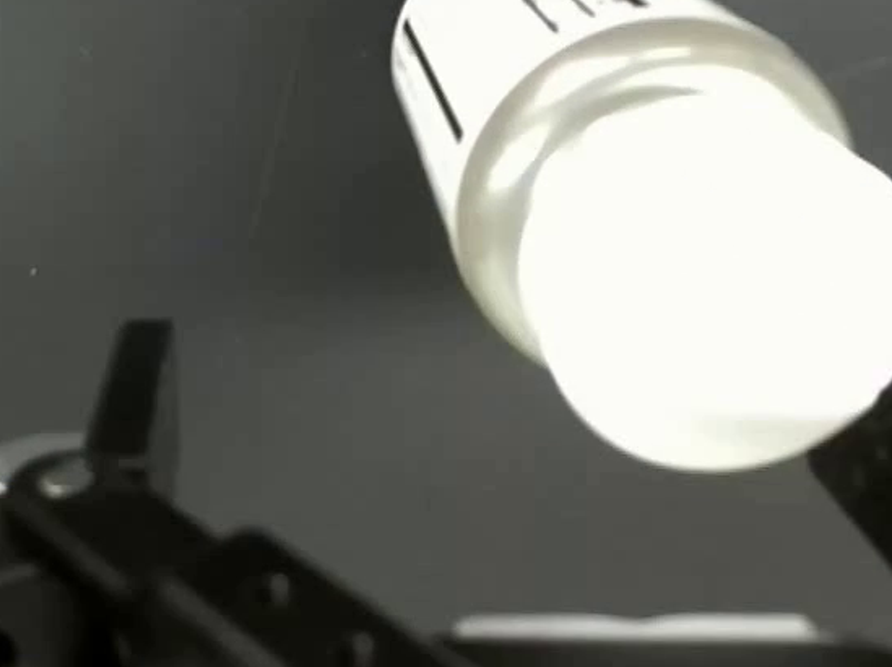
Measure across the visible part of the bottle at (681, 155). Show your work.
Physical size ≈ 4.8 cm
Edges: (497, 328), (791, 53)
Apparent size = √((791 - 497)² + (328 - 53)²) = 403 px
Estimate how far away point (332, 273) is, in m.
0.24
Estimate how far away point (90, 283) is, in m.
0.24
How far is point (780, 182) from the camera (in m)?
0.12
